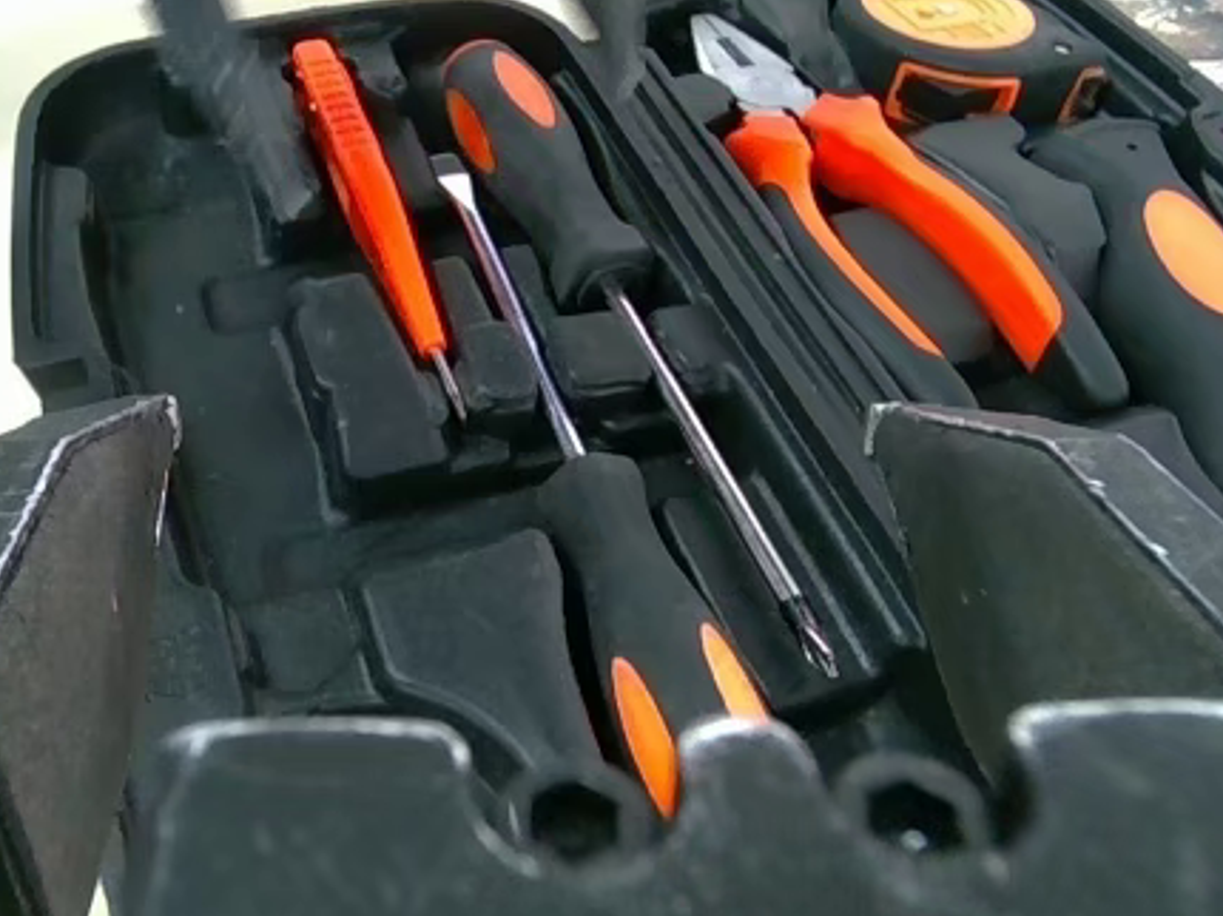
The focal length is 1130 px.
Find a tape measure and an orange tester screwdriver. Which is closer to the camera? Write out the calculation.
Tape measure: pixel (940, 38), depth ≈ 29.5 cm
Orange tester screwdriver: pixel (345, 143), depth ≈ 25.6 cm
Depths: 25.6 < 29.5
Closer to the camera: orange tester screwdriver
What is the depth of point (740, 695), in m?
0.178
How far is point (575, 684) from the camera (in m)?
0.182
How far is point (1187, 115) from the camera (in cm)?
27.8
